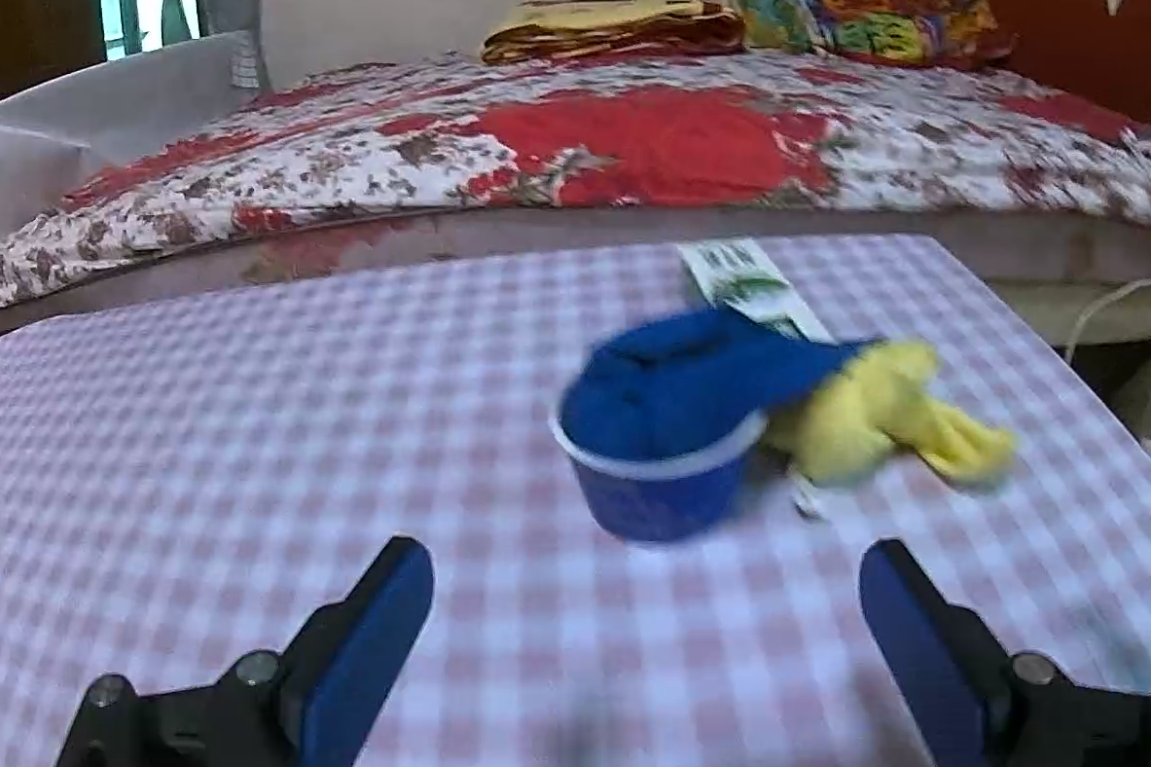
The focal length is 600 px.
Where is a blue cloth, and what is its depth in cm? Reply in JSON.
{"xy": [665, 389], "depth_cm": 21.8}
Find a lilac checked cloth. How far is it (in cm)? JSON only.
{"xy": [627, 763], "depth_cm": 16.4}
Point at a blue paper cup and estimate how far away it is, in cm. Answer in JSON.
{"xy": [669, 499], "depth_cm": 21.4}
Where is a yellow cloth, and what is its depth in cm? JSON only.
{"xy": [876, 407], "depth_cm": 23.6}
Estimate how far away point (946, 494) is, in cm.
24.7
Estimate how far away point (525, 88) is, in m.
0.711
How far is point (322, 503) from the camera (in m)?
0.259
